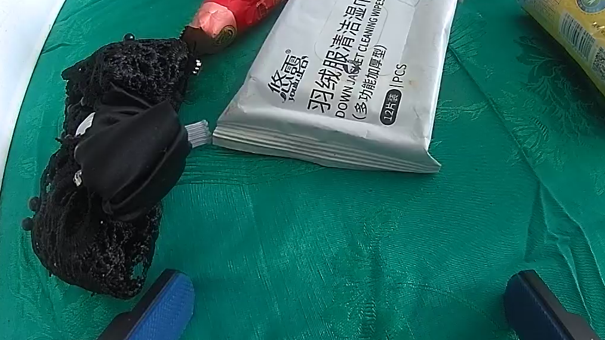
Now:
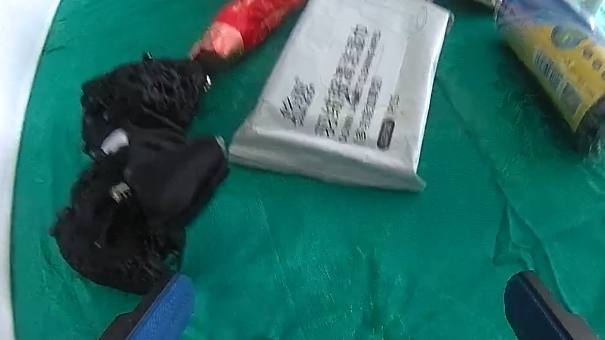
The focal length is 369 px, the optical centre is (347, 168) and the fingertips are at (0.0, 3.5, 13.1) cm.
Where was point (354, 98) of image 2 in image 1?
[353, 68]
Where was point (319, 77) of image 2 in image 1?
[313, 49]
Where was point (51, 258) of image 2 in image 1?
[28, 253]
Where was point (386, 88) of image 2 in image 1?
[390, 56]
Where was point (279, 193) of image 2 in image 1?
[268, 180]
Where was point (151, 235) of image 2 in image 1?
[114, 225]
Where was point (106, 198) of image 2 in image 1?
[69, 184]
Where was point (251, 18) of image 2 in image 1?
out of view
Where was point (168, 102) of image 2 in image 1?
[142, 80]
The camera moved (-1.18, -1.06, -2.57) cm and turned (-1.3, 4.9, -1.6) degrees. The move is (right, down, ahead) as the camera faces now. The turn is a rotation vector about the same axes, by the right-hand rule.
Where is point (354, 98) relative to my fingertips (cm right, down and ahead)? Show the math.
Match in image 1: (353, 68)
Lens distortion: small
Corrected for the turn = (353, 68) rotated by (1.3, -4.9, 1.6) degrees = (324, 59)
Disparity in y = 59 - 98 = -39 px
Pixels from centre = 59 - 168 = -109 px
Depth = (focal length * move down - pixels from centre * move ahead) / disparity = (369 * (-1.06) - (-109) * (-2.57)) / (-39) = (-391.14 - 280.13) / (-39) = -671.27 / (-39) = 17.2 cm
Right of the camera = (x - centre x) * depth / focal length = (354 - 347) * 17.2 / 369 = 0.3 cm
Down from the camera = (y - centre y) * depth / focal length = (98 - 168) * 17.2 / 369 = -3.3 cm
From the fingertips = (right, down, depth) - fingertips = (0.3, -3.3, 17.2) - (0.0, 3.5, 13.1) = (0.3, -6.8, 4.1) cm
Would closing now pinch that exact spot? no
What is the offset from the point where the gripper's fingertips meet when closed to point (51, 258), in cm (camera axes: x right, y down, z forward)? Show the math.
Match in image 1: (28, 253)
Lens distortion: too large to triangulate
Estimated depth ≈ 12.8 cm
Right of the camera ≈ -13.9 cm
Down from the camera ≈ 4.2 cm
From the fingertips = (right, down, depth) - fingertips = (-13.9, 4.2, 12.8) - (0.0, 3.5, 13.1) = (-13.9, 0.7, -0.3) cm
Would closing now pinch that exact spot? no
